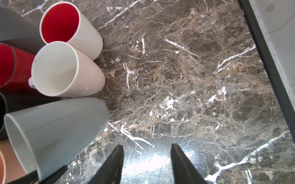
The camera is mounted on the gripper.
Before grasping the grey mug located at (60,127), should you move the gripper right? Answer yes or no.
no
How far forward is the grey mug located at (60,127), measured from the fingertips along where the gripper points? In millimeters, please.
around 29 millimetres
